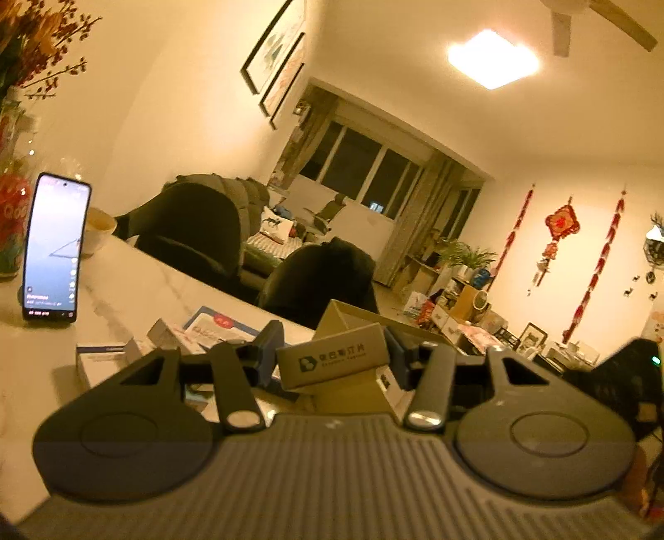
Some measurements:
I want to know how far the point at [402, 28] is from the camera. -> 2.18 m
I'm trying to figure out if the white cup at [98, 232] or the pale marble-look bench at [137, 270] is closer to the camera. Which? -> the white cup
Quick sanity check: the point at [464, 253] more than 2 m out from the camera? (yes/no) -> yes
How far off is the point at [516, 33] from whoever took this picture? -> 1.50 m
What is the depth value of the point at [239, 25]? -> 1.05 m
